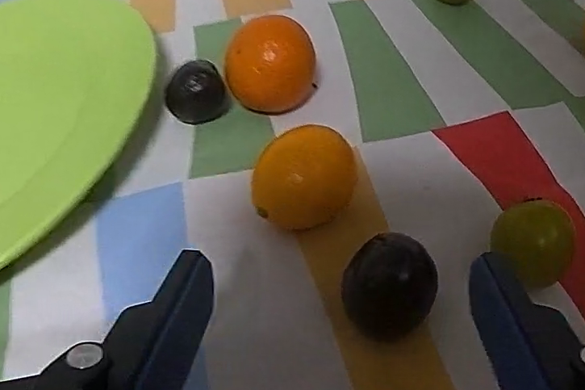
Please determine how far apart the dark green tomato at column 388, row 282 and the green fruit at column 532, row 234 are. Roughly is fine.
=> I'd say 5 cm.
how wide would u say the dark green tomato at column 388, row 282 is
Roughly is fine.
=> Just about 3 cm.
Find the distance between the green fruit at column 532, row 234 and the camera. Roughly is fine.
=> 14 cm, roughly.
